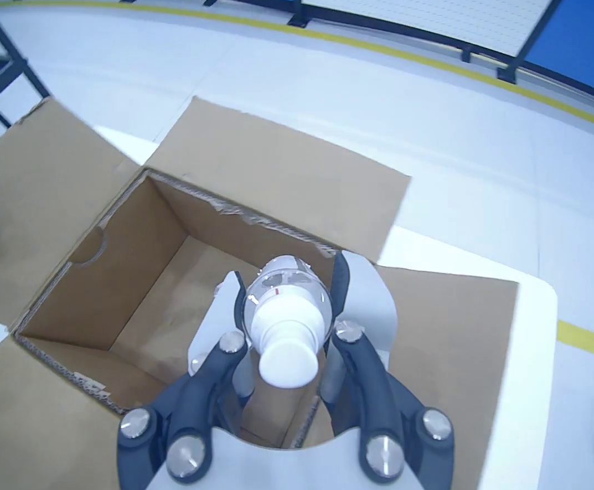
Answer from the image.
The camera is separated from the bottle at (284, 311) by 0.089 metres.
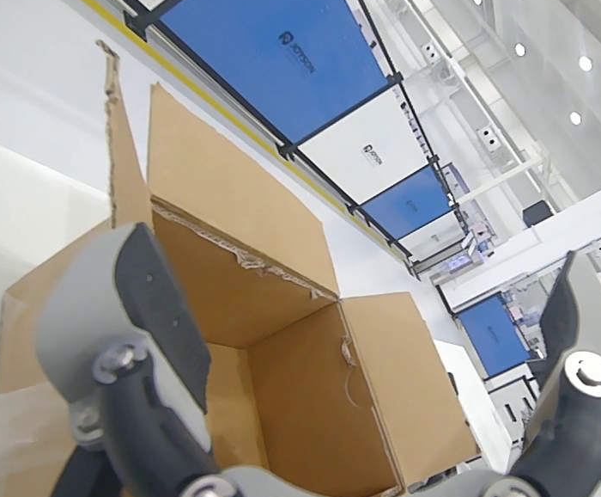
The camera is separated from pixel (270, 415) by 0.531 metres.
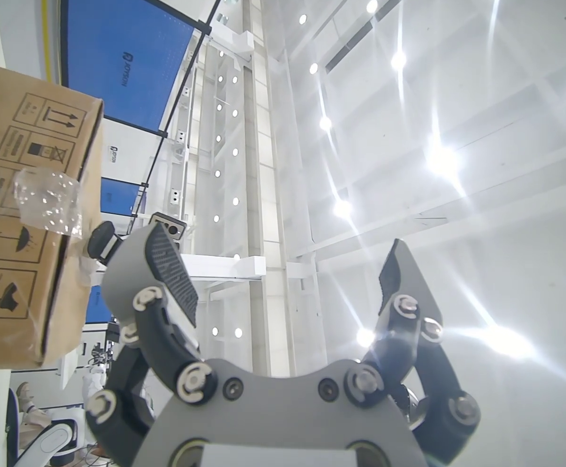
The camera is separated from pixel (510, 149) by 2.732 metres.
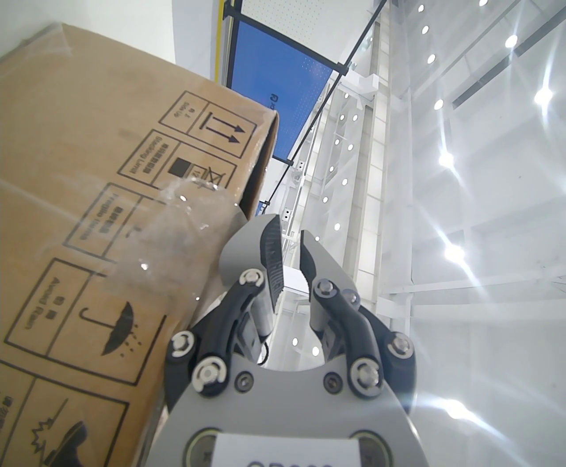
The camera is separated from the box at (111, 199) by 0.092 metres.
